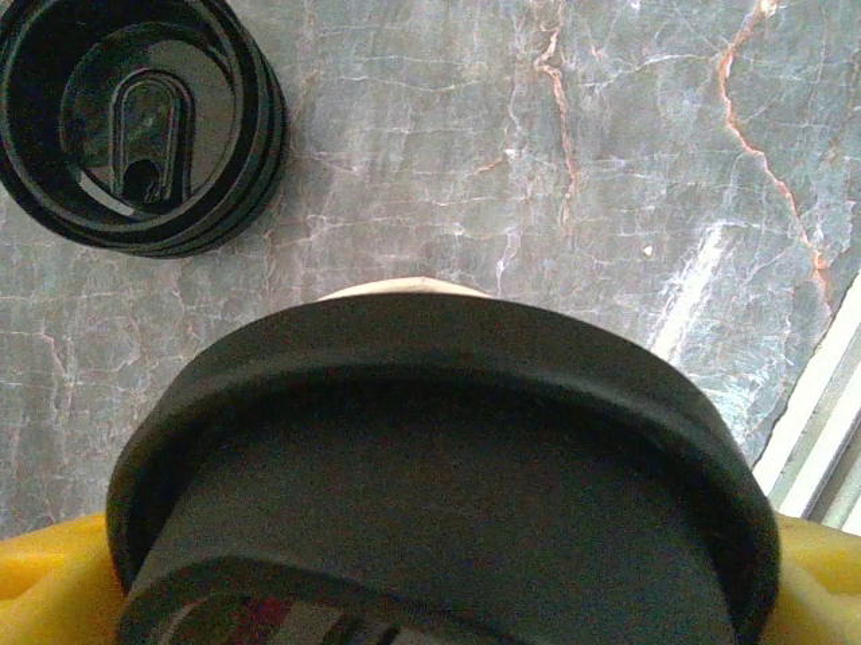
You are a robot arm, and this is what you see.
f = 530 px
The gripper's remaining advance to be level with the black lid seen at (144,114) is 12 cm.
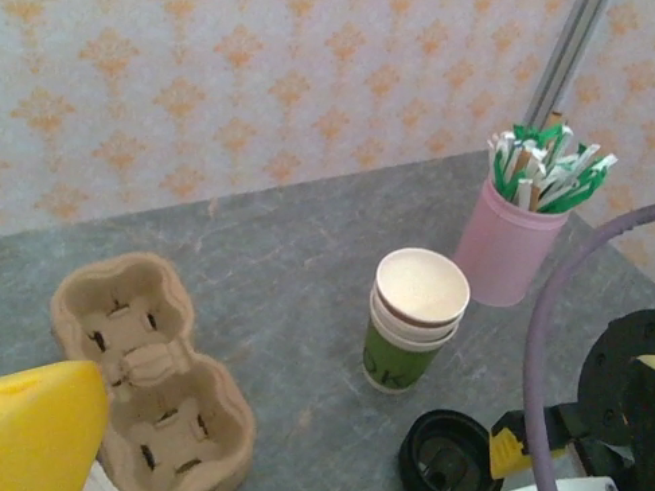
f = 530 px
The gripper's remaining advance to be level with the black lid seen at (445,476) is 24 cm.
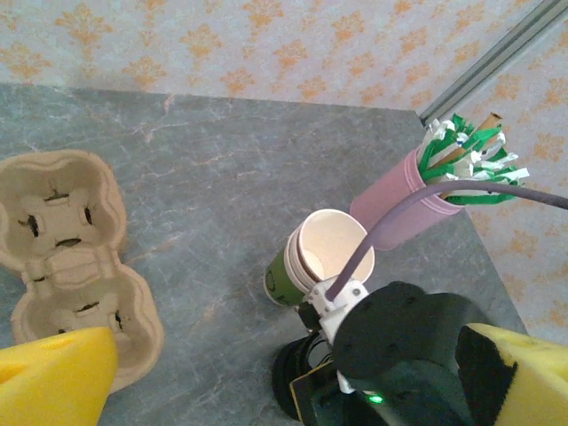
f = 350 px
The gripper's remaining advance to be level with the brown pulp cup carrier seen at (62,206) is 23 cm.
